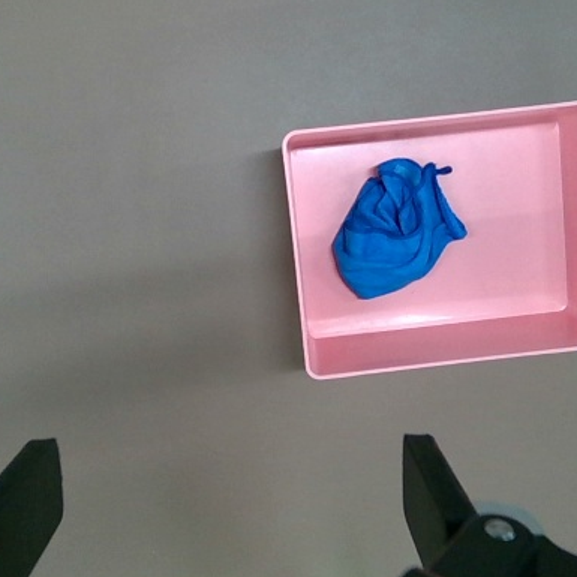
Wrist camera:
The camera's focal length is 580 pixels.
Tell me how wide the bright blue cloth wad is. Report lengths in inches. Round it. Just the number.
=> 6
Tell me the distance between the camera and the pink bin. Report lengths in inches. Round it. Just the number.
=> 26
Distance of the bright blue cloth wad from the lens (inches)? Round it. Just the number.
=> 24
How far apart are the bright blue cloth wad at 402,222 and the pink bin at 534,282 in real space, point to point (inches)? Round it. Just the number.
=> 7
